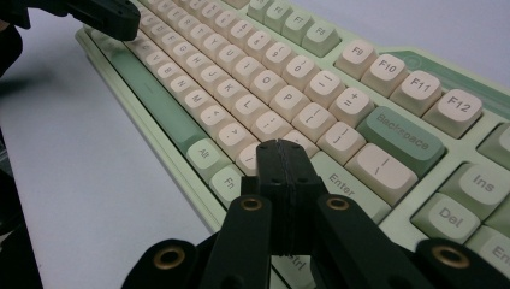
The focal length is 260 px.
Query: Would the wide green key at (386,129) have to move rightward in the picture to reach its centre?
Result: no
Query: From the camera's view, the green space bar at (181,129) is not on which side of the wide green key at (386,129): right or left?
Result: right
